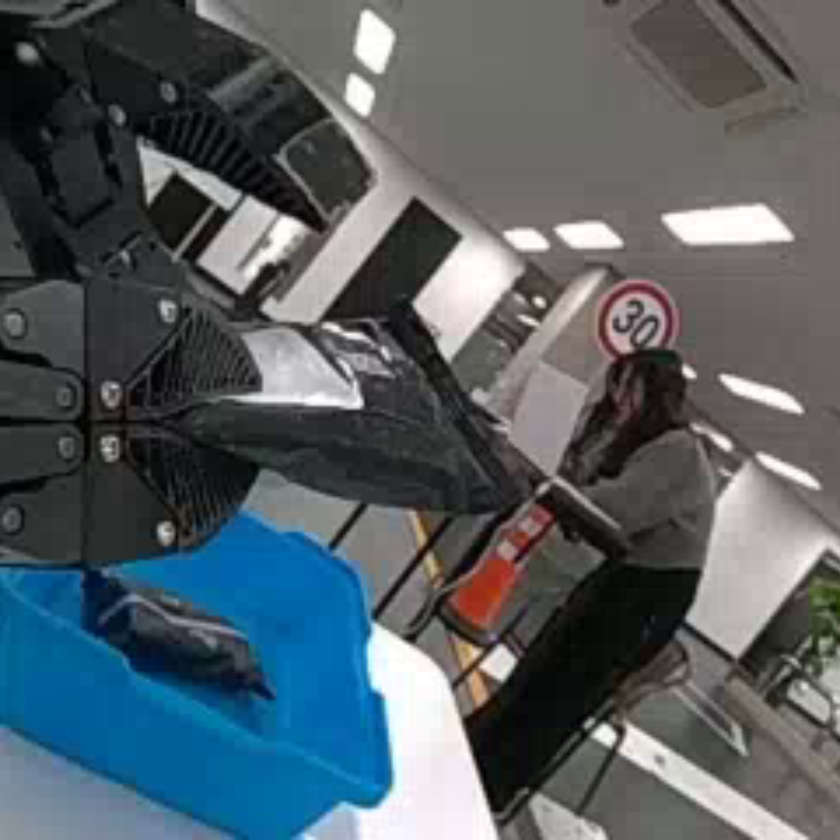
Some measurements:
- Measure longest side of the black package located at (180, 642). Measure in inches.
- Roughly 4.7 inches.
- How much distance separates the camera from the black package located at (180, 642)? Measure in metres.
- Roughly 0.480 metres.
